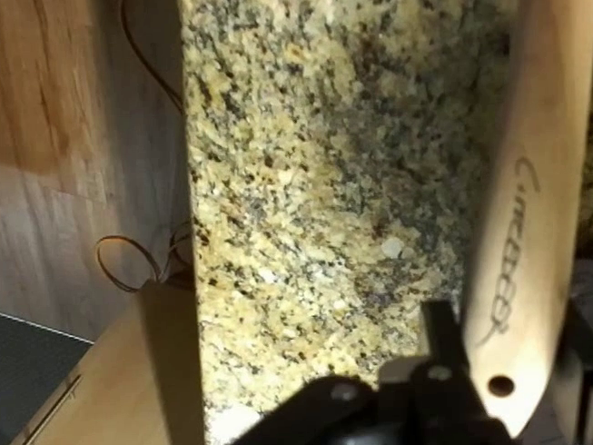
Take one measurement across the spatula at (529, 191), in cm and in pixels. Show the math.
Actual span ≈ 2.1 cm
Edges: (490, 184), (579, 200)
Span in the image = sqrt((579 - 490)^2 + (200 - 184)^2) = 90 px
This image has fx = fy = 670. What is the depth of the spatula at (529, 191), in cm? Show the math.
Depth = focal length * actual span / span in the image = 670 * 2.1 / 90 = 15.6 cm
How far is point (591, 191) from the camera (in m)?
0.339
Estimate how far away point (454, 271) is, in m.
0.397
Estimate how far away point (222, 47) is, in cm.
34.2
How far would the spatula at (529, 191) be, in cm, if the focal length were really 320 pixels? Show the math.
Depth = focal length * actual span / span in the image = 320 * 2.1 / 90 = 7.5 cm
